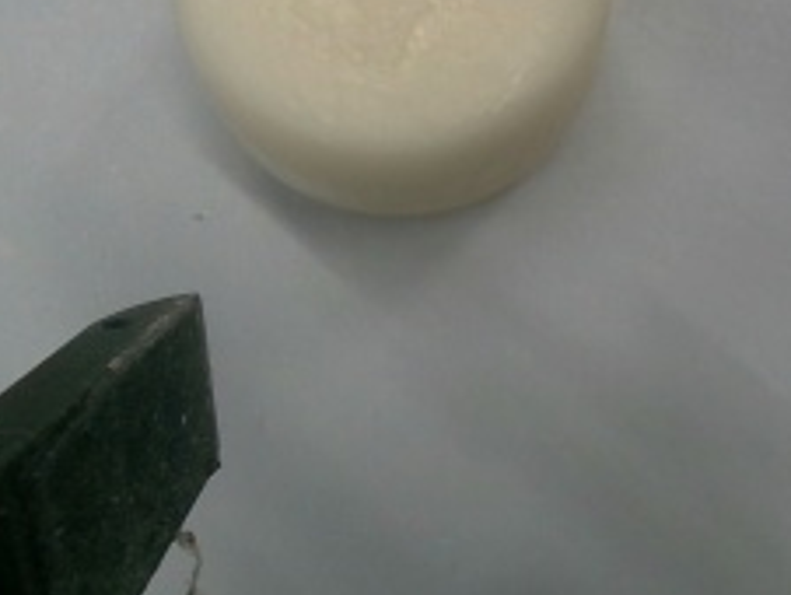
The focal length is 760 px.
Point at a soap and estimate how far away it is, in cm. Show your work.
Location: (397, 22)
Opposite edges: (187, 42), (600, 42)
Size in the image = 600 − 187 = 413 px
Physical size ≈ 5.8 cm
Distance from the camera = focal length × physical size / size in the image = 760 × 5.8 / 413 = 10.7 cm
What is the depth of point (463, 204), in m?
0.12
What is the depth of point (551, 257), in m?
0.13
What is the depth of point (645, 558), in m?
0.13
